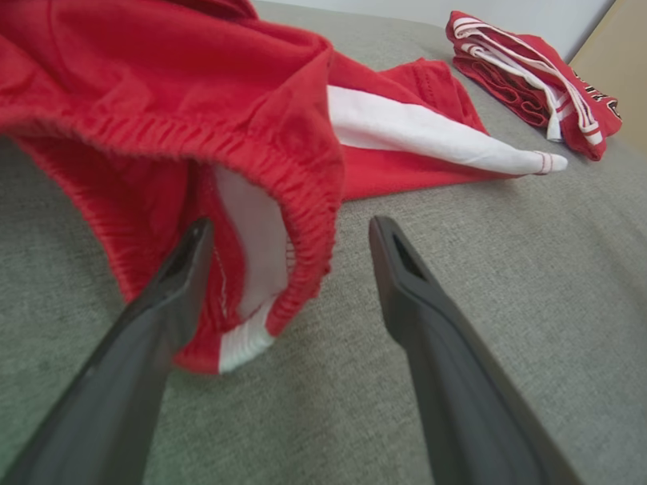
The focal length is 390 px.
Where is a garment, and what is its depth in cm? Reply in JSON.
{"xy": [512, 62], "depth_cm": 29.7}
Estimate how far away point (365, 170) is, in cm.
17.7
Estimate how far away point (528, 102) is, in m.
0.296
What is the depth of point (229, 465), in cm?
9.5
